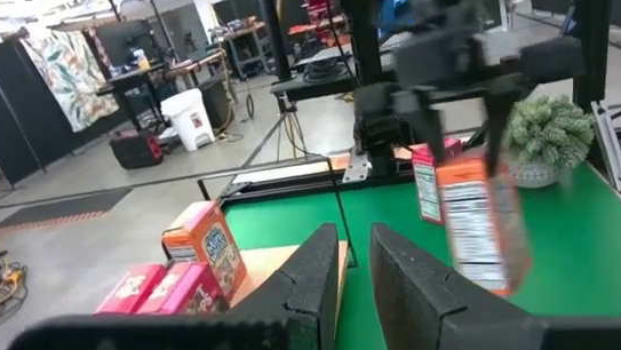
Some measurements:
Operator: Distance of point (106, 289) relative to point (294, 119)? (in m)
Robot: 1.75 m
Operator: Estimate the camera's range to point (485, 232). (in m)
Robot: 0.31 m
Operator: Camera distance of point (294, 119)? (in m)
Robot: 1.44 m
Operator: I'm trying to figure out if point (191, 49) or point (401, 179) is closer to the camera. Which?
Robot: Point (401, 179)
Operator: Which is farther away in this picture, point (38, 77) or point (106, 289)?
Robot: Point (38, 77)
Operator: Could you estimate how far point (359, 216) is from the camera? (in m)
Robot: 0.67 m
